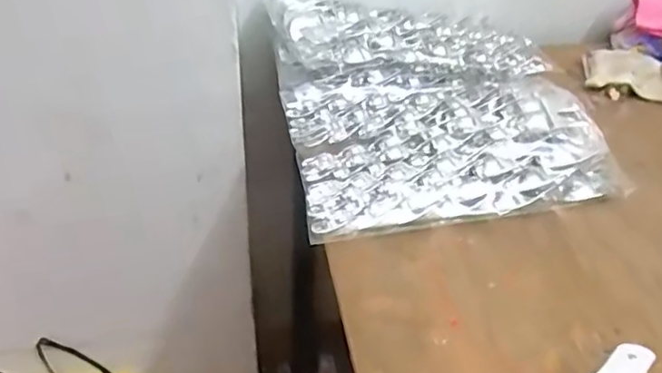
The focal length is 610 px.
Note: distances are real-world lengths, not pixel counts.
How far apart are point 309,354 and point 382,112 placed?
69.1 centimetres

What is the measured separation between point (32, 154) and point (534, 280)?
0.568 meters

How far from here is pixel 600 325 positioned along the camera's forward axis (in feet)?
1.530

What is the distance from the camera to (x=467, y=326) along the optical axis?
1.504ft

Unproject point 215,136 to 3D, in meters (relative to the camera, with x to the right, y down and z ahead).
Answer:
(-0.140, -0.061, 0.740)

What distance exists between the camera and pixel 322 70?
653 mm

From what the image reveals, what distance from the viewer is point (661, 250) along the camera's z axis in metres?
0.540

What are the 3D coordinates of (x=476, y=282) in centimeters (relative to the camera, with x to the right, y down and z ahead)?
(11.8, 7.8, 49.4)

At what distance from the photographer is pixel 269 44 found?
2.762 feet

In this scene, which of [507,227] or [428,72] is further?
[428,72]

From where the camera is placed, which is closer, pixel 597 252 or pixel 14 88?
pixel 597 252

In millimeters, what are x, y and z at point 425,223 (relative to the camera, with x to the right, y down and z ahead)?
(84, 33, 540)

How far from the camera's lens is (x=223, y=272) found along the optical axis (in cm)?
90.6

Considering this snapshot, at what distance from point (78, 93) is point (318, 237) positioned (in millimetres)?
336

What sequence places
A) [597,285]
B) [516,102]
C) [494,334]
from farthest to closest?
[516,102]
[597,285]
[494,334]

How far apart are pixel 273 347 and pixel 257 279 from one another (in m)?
0.158

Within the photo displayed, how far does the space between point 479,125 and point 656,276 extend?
0.213m

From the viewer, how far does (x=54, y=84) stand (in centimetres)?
65.0

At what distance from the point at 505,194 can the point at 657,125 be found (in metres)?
0.285

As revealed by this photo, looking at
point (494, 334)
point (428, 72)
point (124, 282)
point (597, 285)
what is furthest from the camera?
point (124, 282)

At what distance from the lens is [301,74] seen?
2.220ft

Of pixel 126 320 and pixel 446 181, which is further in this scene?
pixel 126 320

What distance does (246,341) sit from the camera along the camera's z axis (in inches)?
38.55
